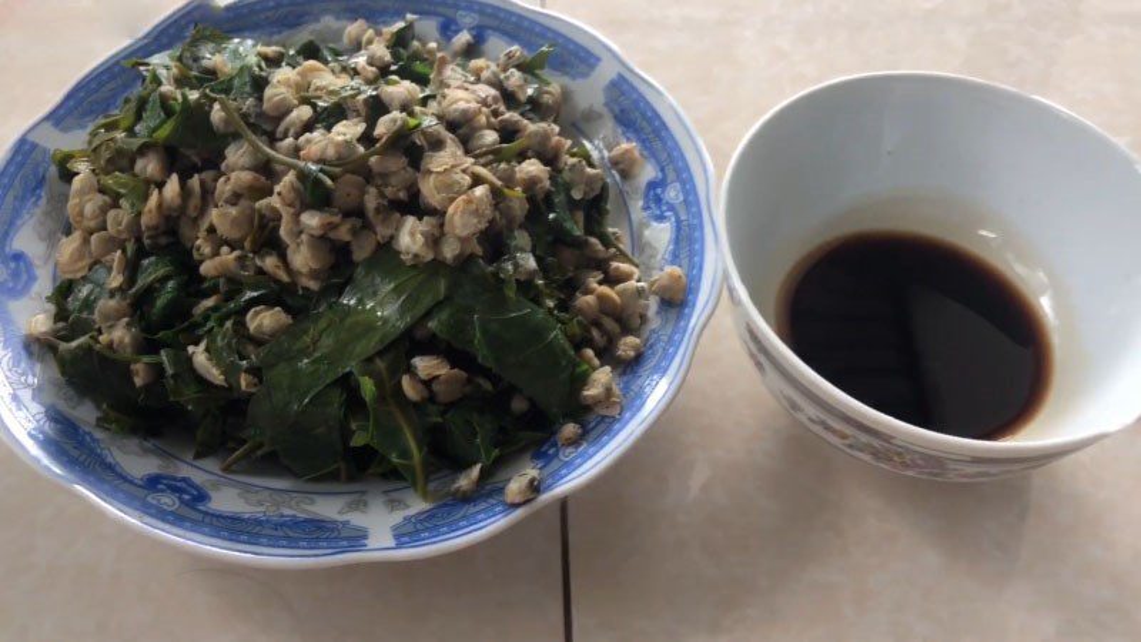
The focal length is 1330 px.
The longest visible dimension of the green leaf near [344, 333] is 6.7 centimeters.
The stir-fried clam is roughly 17.4 centimeters across.
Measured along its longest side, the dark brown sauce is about 8.0 centimeters.
